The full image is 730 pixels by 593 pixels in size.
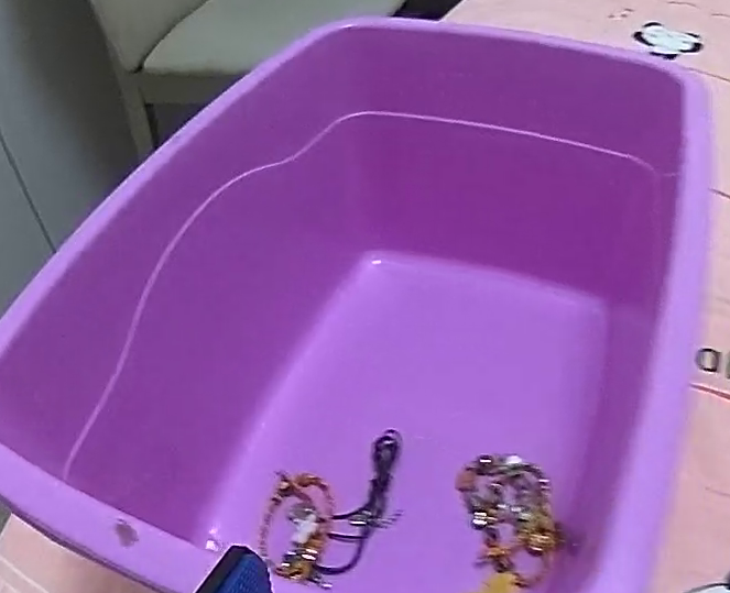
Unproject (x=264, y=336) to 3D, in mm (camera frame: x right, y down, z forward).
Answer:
(-63, 24, 422)

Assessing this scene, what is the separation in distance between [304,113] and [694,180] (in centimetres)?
24.4

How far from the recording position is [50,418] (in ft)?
0.866

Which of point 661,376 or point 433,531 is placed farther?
point 433,531

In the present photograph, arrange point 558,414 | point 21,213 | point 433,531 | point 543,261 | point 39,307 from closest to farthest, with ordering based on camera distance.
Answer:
1. point 39,307
2. point 433,531
3. point 558,414
4. point 543,261
5. point 21,213

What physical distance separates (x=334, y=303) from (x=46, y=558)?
26.9 centimetres

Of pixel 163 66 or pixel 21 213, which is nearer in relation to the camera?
pixel 163 66

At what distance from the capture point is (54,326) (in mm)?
264

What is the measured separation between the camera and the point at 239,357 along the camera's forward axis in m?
0.401

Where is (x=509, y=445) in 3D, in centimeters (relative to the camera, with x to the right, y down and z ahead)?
(8.5, 8.8, 38.9)

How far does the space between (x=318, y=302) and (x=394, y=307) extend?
55 millimetres

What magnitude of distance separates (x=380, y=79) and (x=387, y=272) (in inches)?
5.76

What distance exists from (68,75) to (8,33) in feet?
0.558

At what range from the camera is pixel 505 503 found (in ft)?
1.184

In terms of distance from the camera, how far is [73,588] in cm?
36.3

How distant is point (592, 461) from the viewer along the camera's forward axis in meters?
0.352

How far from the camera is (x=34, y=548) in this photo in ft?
1.270

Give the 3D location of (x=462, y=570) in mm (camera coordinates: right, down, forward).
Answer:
(49, 147, 339)

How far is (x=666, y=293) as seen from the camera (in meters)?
0.221

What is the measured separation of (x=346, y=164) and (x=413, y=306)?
0.111 m

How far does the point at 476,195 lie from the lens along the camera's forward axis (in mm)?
462

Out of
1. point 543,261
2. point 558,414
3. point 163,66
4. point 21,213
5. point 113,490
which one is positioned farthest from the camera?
point 21,213

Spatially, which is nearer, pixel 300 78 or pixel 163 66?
pixel 300 78
